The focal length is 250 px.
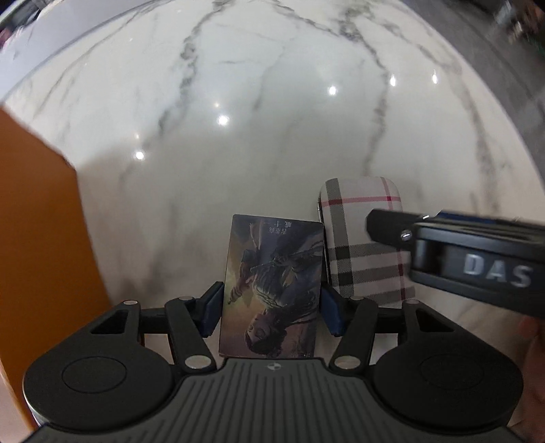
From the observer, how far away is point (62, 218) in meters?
0.137

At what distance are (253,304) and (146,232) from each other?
0.097 meters

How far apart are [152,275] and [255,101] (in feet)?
0.538

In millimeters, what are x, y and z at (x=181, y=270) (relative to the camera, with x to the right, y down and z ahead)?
(-64, 30, 166)

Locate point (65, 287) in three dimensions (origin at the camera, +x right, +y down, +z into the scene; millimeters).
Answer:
(-127, 36, 113)

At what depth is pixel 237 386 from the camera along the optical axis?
0.174 ft

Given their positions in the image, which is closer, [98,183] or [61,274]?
[61,274]

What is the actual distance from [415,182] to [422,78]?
15.3 cm

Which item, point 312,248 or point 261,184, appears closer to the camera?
point 312,248

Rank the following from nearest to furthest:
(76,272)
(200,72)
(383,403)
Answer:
(383,403)
(76,272)
(200,72)

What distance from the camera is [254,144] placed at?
0.625 ft

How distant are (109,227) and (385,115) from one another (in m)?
0.258

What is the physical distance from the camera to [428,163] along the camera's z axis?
195 millimetres

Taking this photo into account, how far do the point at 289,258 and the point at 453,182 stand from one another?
17.8 cm

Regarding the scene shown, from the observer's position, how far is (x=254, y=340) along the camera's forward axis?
0.128m

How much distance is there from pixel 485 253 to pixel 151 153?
0.225m

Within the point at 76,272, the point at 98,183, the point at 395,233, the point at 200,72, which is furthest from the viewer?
the point at 200,72

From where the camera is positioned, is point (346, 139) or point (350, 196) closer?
point (350, 196)

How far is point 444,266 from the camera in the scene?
0.085 m

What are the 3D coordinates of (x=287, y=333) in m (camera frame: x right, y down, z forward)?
(0.007, 0.057, 0.130)

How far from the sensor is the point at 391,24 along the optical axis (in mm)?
255

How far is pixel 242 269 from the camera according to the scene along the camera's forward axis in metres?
0.143

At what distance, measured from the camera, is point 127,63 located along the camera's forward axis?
0.215 metres
